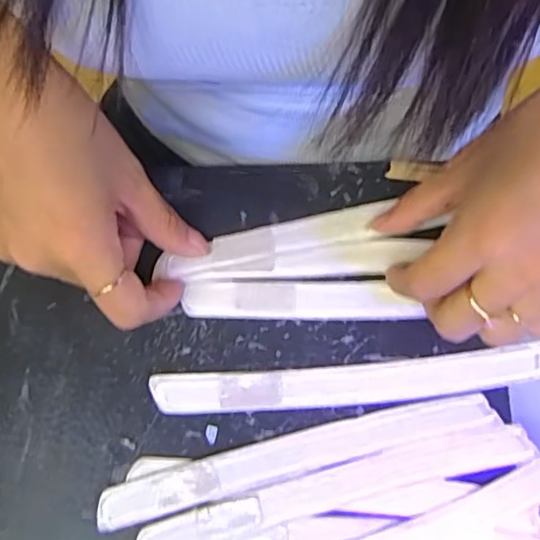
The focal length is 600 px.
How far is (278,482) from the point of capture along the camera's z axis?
277 millimetres

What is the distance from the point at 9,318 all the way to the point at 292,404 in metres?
0.15

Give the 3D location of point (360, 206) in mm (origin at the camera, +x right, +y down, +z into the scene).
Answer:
(48, -32, 319)

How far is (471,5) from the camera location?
0.606 ft

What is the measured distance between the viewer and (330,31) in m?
0.20

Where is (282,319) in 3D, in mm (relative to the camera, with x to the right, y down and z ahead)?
(7, 26, 304)

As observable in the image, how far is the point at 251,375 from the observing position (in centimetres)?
29.4

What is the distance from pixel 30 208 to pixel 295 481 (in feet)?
0.55

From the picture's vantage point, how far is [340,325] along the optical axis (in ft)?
0.99

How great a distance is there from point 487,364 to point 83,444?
7.94 inches

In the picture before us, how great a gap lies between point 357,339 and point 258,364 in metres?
0.05

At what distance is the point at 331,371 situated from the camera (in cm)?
29.6

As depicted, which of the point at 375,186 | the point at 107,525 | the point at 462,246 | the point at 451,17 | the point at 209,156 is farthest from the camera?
the point at 209,156

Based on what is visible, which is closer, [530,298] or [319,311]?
[530,298]

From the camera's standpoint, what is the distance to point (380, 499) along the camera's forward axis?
0.908 ft

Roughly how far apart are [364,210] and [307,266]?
0.141 ft

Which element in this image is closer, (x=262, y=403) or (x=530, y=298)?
(x=530, y=298)

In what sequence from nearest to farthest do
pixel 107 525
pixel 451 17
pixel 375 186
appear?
pixel 451 17 < pixel 107 525 < pixel 375 186

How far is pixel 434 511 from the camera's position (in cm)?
27.5

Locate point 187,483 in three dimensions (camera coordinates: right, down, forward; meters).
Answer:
(-0.039, 0.101, 0.276)

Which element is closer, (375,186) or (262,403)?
(262,403)

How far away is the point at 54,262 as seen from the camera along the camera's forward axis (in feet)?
0.82

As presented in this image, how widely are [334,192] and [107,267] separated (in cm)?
13.1
